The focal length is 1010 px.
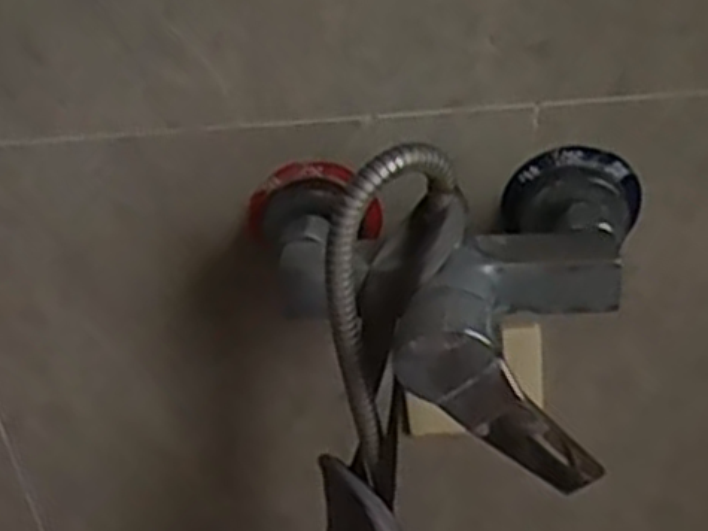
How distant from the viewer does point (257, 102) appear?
0.552 metres

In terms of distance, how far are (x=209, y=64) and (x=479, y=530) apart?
1.292ft

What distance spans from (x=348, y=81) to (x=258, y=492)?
12.20 inches

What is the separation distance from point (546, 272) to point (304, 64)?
16.8 centimetres

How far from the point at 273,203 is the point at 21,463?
28.9 cm

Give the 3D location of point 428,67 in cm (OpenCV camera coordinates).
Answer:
(3.9, -10.3, 52.8)

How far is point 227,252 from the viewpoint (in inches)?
23.77

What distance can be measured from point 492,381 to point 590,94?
167 mm

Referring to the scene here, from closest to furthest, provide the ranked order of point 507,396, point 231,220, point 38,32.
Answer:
point 507,396
point 38,32
point 231,220

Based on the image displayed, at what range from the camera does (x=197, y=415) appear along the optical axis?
0.665 m

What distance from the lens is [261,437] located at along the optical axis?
0.673 metres

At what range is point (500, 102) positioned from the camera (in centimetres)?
53.9

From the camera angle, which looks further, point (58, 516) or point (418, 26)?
point (58, 516)

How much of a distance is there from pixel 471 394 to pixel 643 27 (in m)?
0.205

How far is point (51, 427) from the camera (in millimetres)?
687

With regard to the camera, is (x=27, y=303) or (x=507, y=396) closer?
(x=507, y=396)

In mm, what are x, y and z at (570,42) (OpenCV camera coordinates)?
(111, -114, 520)

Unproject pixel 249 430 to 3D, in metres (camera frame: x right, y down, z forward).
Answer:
(-0.070, 0.110, 0.670)

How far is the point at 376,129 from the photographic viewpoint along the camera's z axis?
549 mm

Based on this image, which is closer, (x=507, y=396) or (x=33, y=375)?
(x=507, y=396)

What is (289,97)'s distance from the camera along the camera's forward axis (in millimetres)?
547

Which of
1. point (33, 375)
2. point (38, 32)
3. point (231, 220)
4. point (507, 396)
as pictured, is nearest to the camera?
point (507, 396)

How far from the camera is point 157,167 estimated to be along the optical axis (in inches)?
22.81
